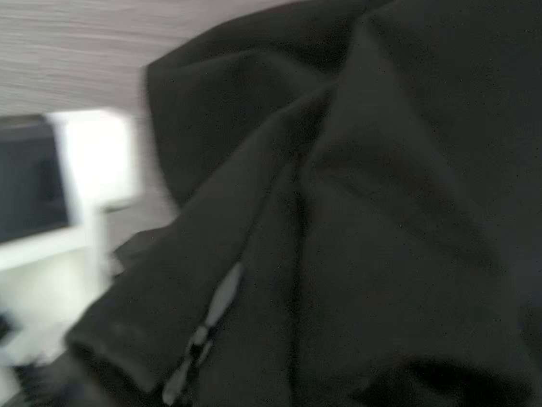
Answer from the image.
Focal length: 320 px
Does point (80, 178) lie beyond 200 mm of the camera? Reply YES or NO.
NO
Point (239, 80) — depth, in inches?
About 7.3 in.
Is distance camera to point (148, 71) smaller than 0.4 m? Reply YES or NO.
YES
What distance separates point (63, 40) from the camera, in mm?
Close to 209 mm.
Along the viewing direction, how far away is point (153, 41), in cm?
19.7 cm, roughly.
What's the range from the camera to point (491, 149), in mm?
About 166 mm from the camera.
